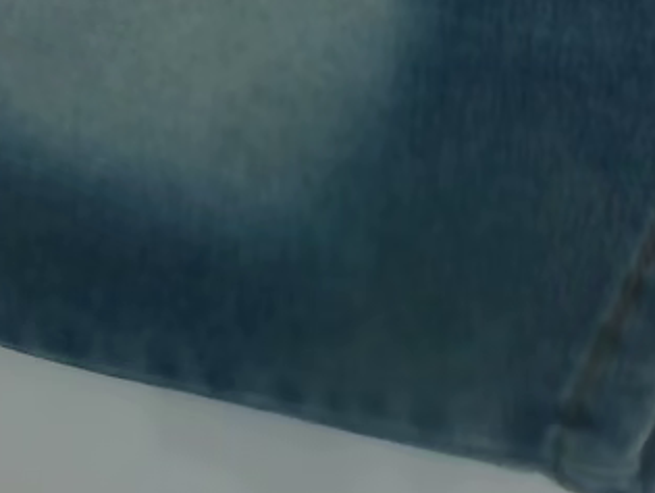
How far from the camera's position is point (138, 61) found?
0.322 meters

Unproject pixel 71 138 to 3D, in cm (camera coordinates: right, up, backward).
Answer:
(-6.8, 2.9, -33.4)

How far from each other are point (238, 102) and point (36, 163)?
0.066 metres

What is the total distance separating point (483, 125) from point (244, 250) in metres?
0.068

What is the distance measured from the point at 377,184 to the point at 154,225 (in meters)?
0.063

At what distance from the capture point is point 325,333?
0.299 meters

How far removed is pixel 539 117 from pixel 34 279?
5.67 inches

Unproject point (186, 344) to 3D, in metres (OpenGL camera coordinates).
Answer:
(-0.035, -0.024, -0.313)

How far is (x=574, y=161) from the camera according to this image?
0.885 feet

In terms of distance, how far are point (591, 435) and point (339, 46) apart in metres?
0.104

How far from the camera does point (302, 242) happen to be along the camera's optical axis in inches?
11.93

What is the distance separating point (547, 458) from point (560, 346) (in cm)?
2.4

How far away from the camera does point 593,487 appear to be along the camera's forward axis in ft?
0.873

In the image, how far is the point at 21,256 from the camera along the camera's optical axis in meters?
0.340

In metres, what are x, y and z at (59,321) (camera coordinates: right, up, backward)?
(-0.071, -0.020, -0.330)

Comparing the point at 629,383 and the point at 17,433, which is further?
the point at 17,433

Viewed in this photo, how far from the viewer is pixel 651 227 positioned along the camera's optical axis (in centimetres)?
26.2

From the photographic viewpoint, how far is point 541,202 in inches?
10.76

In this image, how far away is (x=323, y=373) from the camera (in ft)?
0.979
